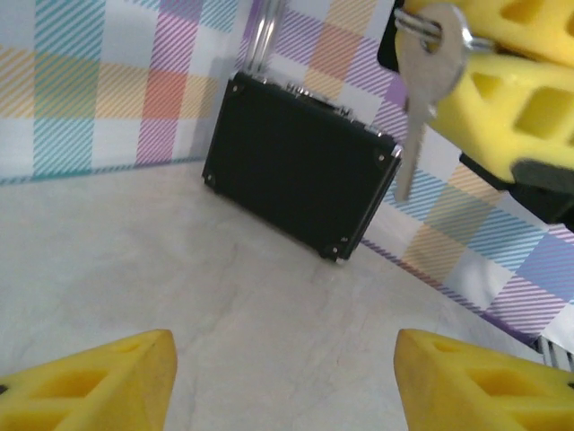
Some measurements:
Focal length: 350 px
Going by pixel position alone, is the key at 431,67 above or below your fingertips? Above.
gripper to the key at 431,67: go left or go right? Right.
